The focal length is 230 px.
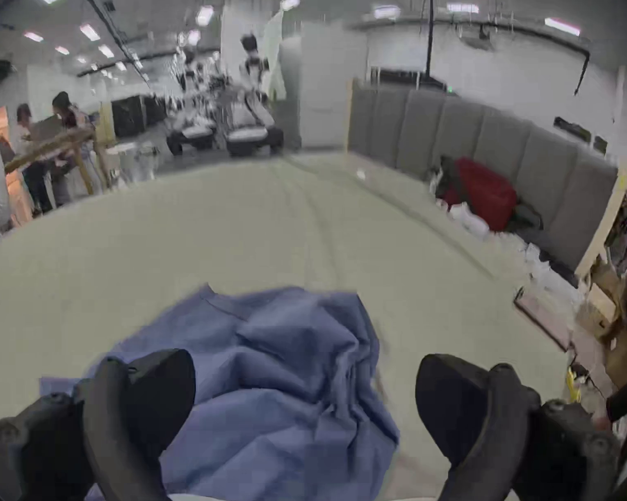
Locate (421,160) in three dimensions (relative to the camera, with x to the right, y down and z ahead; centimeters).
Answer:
(41.1, -34.0, 78.5)

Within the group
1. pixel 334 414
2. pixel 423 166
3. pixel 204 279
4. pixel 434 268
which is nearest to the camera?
pixel 334 414

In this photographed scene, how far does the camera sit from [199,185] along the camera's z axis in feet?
2.124

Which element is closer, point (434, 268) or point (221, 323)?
point (221, 323)

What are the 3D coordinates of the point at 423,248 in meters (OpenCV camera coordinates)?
(0.229, -0.004, 0.452)

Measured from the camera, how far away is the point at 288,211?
530mm

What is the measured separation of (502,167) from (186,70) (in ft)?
11.806

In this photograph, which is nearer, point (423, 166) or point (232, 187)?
point (232, 187)

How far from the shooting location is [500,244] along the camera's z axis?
1.640 ft

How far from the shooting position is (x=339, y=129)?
9.838 ft

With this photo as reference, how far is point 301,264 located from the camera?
385mm

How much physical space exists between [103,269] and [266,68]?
284.1 centimetres

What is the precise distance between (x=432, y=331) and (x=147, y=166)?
11.604ft

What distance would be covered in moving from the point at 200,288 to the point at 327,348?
0.215 meters

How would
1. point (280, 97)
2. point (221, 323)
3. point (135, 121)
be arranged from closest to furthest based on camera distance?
point (221, 323)
point (280, 97)
point (135, 121)

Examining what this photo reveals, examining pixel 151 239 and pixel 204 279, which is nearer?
pixel 204 279

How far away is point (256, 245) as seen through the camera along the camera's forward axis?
0.415 meters

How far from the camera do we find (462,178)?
1.886 feet

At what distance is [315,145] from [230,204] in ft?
9.220

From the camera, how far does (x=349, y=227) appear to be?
1.624ft

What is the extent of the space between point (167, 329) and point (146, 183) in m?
0.691

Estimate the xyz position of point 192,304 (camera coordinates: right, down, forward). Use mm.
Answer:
(-163, 74, 282)

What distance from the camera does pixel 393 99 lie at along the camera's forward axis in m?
0.786
